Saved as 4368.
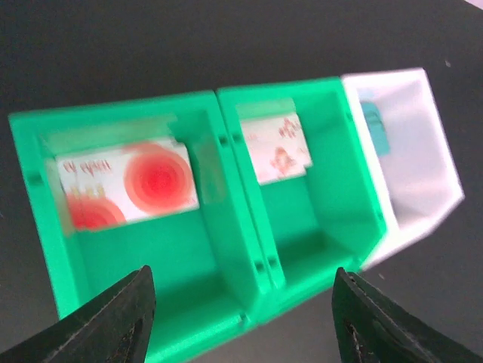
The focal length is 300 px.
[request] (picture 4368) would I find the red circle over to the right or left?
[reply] left
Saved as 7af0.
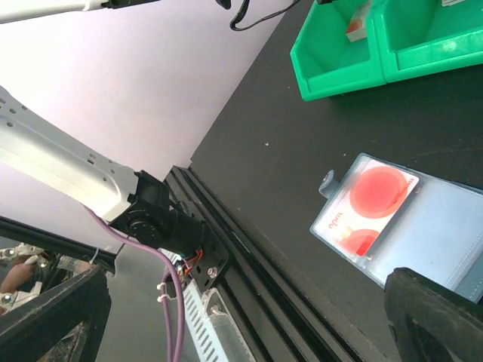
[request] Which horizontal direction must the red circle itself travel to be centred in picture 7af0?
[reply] left
